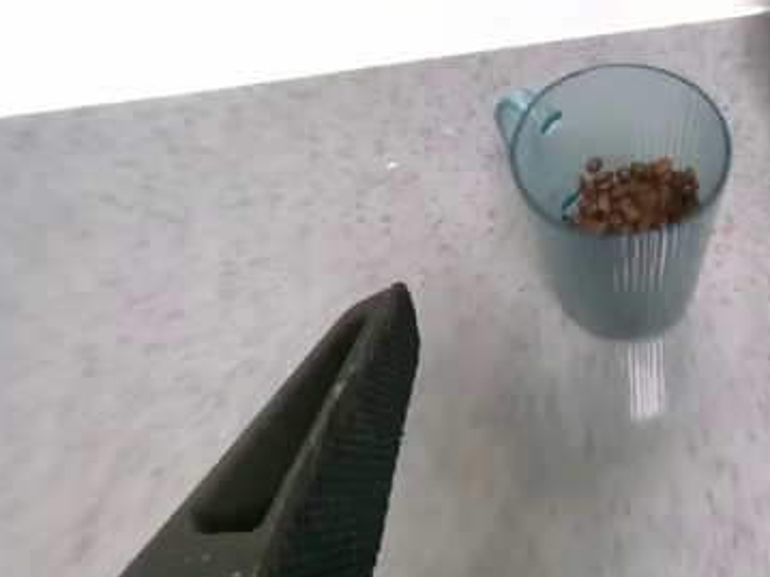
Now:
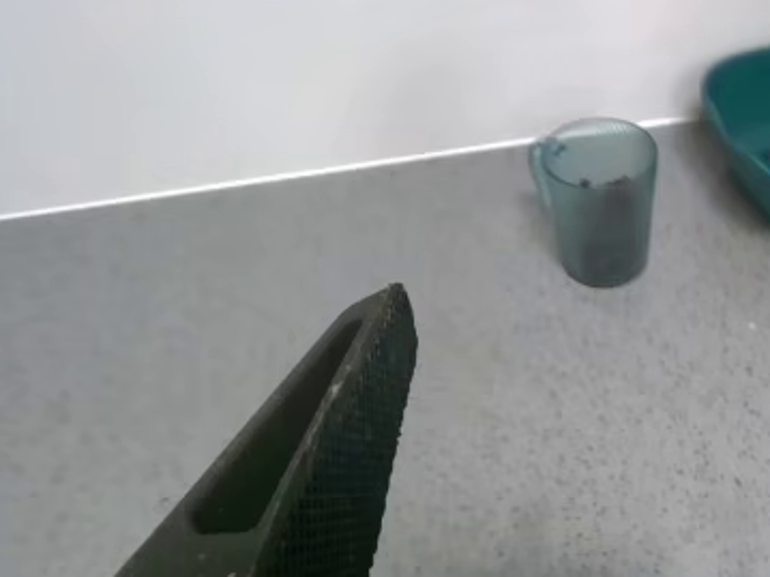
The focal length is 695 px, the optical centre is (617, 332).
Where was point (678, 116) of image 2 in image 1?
[762, 4]
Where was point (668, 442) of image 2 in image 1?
out of view
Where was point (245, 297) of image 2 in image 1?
[68, 323]
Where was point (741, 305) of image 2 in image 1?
out of view
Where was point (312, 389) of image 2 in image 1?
on the gripper
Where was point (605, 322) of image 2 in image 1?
[623, 408]
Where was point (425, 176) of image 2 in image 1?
[351, 104]
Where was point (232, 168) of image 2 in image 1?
[51, 83]
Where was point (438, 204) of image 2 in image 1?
[368, 159]
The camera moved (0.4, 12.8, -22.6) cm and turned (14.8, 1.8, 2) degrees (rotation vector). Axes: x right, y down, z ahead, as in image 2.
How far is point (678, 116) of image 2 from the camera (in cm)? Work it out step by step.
Match in image 1: (762, 4)
Lens distortion: small
Without the rotation = (762, 4) rotated by (-14.8, -1.8, -2) degrees = (721, 201)
Disparity in y = 201 − 116 = 85 px
Pixels from centre = 201 − 332 = -131 px
Depth = (focal length × move down − pixels from centre × move ahead) / disparity = (695 × 12.8 − (-131) × (-22.6)) / 85 = (8896 − 2960.6) / 85 = 5935.4 / 85 = 69.8 cm
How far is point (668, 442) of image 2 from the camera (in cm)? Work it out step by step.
Match in image 1: out of view, so can't triangulate
Depth ≈ 46.9 cm
